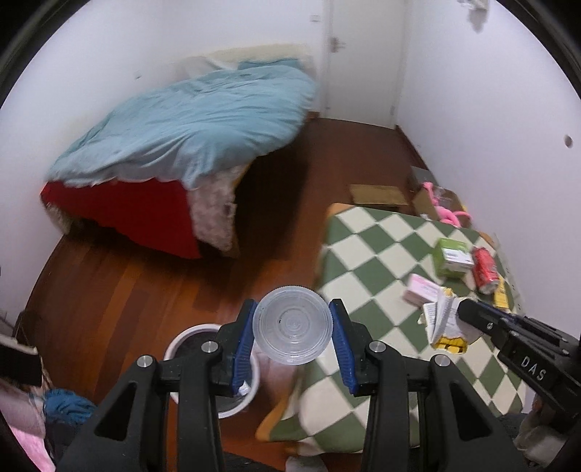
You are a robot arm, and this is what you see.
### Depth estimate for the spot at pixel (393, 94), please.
1.95 m

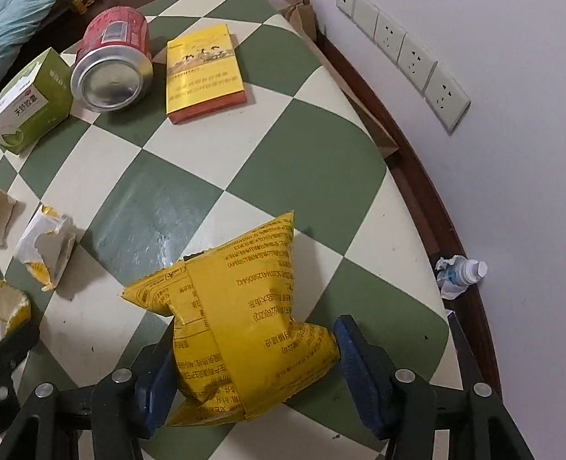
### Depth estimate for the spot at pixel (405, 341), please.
0.13 m

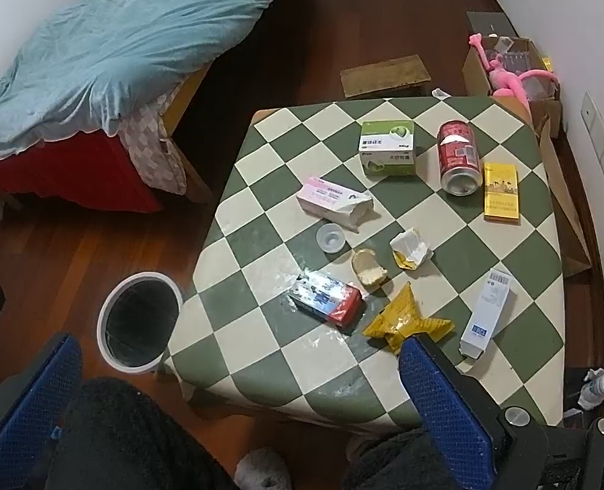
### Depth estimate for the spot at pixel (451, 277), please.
0.49 m

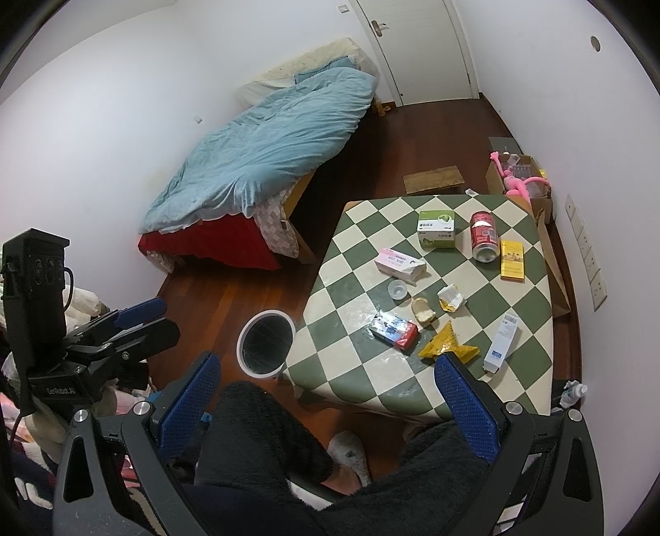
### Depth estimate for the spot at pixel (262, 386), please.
1.07 m

